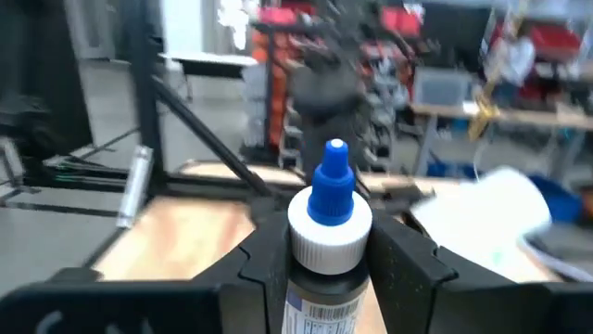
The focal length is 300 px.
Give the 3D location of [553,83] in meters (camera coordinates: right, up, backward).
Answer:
(2.757, 0.908, -3.209)

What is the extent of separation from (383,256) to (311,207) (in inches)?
0.98

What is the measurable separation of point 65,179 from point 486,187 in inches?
29.53

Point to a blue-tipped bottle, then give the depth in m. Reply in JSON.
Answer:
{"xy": [328, 231], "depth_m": 0.089}

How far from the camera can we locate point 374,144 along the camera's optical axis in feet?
7.03

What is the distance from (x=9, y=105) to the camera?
534mm

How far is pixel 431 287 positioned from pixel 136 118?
1.921ft

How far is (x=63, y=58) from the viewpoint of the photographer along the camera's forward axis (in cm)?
220.1

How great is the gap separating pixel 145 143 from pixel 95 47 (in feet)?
18.04

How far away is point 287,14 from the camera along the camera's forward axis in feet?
6.95

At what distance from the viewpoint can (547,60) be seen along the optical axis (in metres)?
3.27

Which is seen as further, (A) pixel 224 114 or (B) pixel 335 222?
(A) pixel 224 114

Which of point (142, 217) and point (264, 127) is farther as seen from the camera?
point (264, 127)

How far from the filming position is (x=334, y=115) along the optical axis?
0.29 m

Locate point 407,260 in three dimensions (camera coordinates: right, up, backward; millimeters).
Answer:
(26, -22, -71)

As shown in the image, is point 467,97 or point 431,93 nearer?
point 431,93

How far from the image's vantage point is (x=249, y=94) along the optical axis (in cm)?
246.8

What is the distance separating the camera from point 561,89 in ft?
10.45
